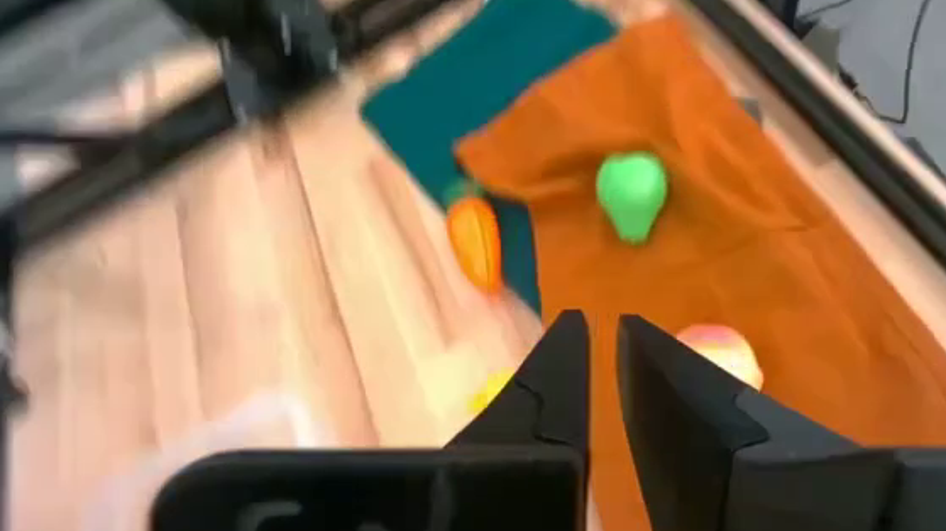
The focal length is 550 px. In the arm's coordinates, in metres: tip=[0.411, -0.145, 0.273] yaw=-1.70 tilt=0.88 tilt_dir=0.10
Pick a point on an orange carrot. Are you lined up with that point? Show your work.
Orange carrot: pixel (471, 218)
Where the gripper would land if lowered straight down: (673, 472)
Error right in the picture ≈ -0.125 m
Error up in the picture ≈ 0.175 m
Picture right, in the arm's axes = (cos(yaw), sin(yaw)) = (cos(-1.70), sin(-1.70)) = (-0.129, -0.992)
Picture up, in the arm's axes = (-sin(yaw), cos(yaw)) = (0.992, -0.129)
Move = error right · picture right + error up · picture up = -0.125 · (-0.129, -0.992) + 0.175 · (0.992, -0.129) = (0.190, 0.101) m
Target = tip + move = (0.411, -0.145) + (0.190, 0.101) = (0.601, -0.044) m
Distance to move = √(0.190² + 0.101²) = 0.215 m
Lined up (within 0.02 m)? 0.215 ≥ 0.02, so no
